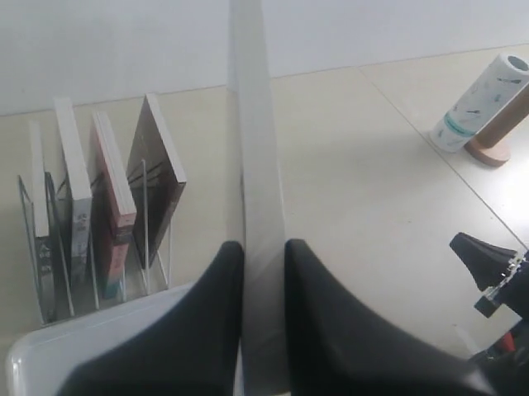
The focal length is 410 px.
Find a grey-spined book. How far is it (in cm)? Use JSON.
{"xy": [153, 146], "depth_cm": 50.7}
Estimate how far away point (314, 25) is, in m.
0.90
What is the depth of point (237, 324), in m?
0.10
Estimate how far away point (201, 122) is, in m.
0.81
